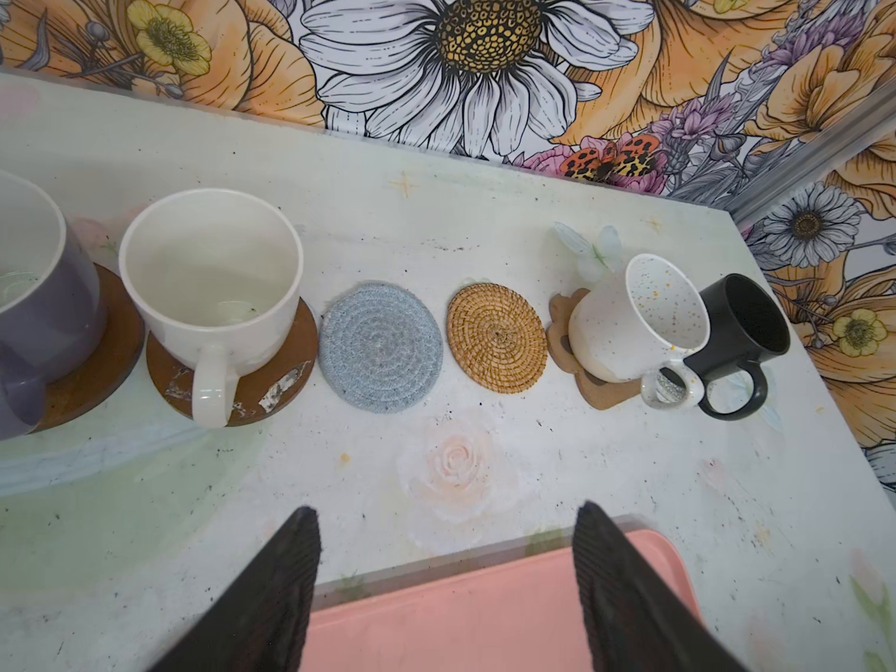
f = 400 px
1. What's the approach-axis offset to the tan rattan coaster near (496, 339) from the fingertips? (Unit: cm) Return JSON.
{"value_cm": 26.4}
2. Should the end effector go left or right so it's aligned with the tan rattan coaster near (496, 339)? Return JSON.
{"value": "right"}
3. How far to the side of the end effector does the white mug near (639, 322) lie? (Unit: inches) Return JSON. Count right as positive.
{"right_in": 6.2}
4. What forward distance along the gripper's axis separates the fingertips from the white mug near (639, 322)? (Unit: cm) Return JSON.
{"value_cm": 21.8}
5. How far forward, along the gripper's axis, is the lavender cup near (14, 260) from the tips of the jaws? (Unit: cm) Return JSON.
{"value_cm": 16.9}
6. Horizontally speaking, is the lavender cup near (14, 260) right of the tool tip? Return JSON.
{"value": false}
